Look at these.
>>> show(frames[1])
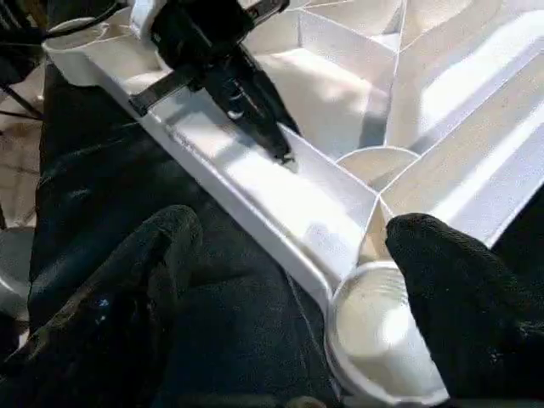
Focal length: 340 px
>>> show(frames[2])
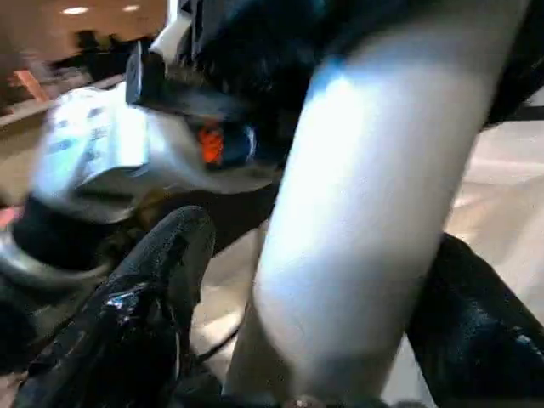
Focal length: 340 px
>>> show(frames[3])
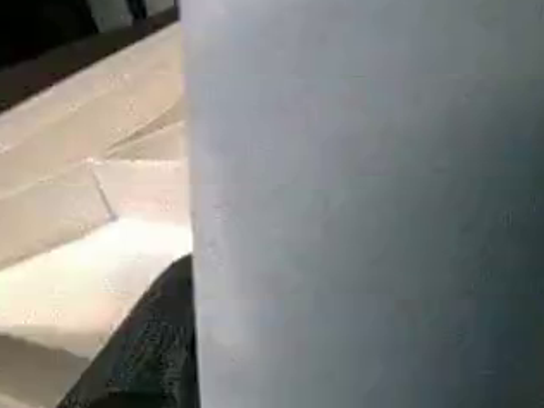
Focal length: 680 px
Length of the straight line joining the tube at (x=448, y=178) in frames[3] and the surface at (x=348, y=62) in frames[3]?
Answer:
1.0 cm
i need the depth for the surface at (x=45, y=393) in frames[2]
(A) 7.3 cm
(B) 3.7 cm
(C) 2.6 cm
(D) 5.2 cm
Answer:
(D)
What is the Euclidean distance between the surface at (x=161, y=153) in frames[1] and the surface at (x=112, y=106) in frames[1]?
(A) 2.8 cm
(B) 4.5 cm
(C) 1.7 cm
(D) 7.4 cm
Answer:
(D)
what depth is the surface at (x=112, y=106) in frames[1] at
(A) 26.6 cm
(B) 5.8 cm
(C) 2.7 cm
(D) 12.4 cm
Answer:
(A)
